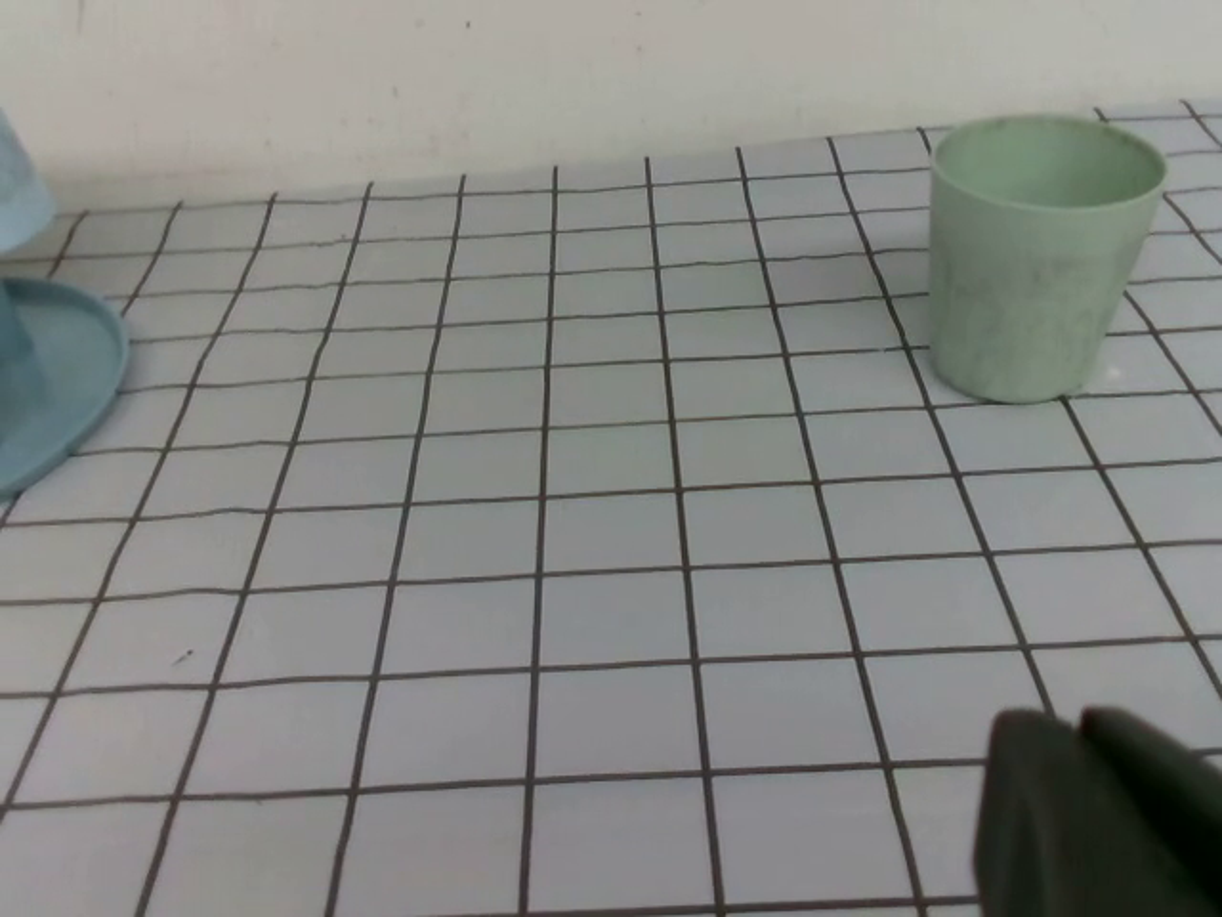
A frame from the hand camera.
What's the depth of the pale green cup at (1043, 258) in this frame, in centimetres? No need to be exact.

Roughly 37 centimetres.

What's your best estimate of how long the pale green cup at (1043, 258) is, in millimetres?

100 millimetres end to end.

